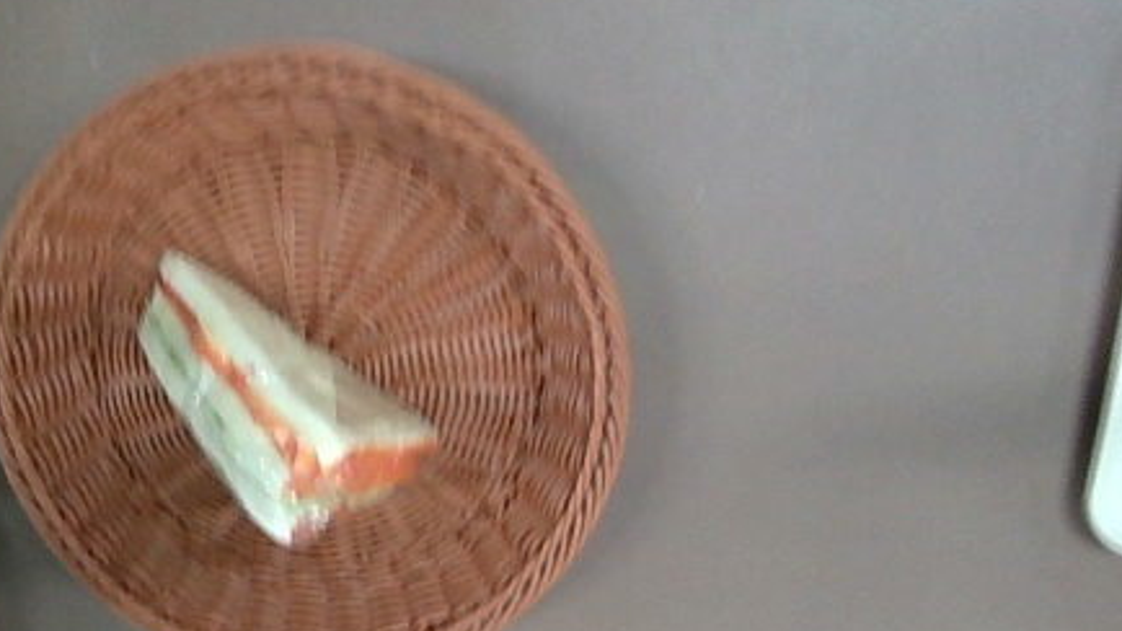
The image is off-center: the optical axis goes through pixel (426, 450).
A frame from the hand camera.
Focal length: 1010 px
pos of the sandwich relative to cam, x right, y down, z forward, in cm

[-6.3, -2.2, 43.2]

